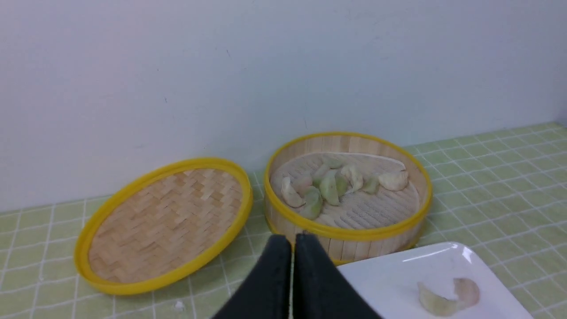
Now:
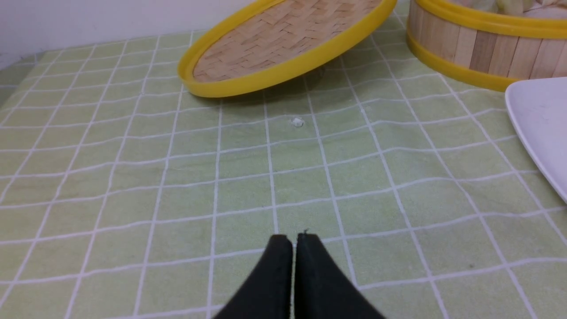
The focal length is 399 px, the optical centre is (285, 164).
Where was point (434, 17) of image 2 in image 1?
[278, 213]
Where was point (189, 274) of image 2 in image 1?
out of view
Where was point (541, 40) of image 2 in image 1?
[343, 240]
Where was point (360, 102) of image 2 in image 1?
[228, 283]
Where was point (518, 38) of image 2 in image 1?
[330, 238]
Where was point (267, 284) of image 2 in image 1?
on the gripper
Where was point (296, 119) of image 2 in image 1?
[178, 303]
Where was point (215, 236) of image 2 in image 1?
out of view
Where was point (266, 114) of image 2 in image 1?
[153, 299]
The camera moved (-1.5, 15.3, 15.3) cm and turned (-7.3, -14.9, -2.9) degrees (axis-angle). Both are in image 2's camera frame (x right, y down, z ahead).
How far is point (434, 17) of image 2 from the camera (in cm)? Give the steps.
In image 1: (278, 213)
Lens distortion: small
Without the rotation = (278, 213) rotated by (7.3, 14.9, 2.9) degrees = (382, 165)
Shift in y = 165 - 17 = 148 px
Pixels from centre = 165 - 164 = 1 px
Depth = (focal length * move down - pixels from centre * move ahead) / shift = (399 * 15.3 - 1 * 15.3) / 148 = (6104.7 - 15.3) / 148 = 6089.4 / 148 = 41.1 cm
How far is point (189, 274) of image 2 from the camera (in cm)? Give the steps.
In image 1: out of view, so can't triangulate
Estimated depth: about 28.0 cm
